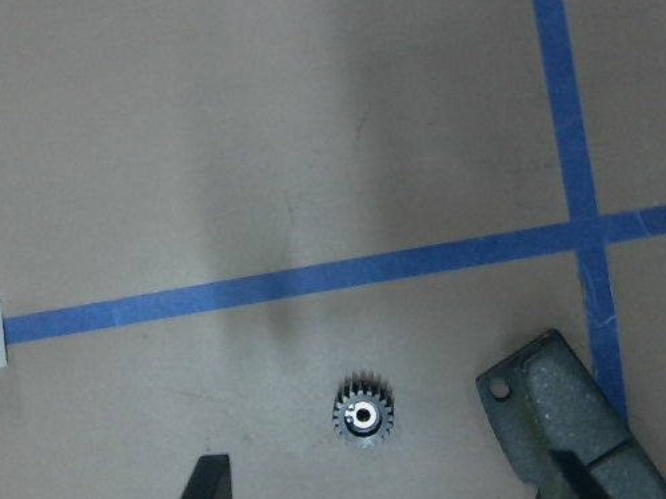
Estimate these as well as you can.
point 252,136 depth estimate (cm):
21.9
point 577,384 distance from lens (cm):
21.0
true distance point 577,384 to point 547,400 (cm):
1.1
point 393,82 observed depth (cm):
21.4
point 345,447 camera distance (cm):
22.7
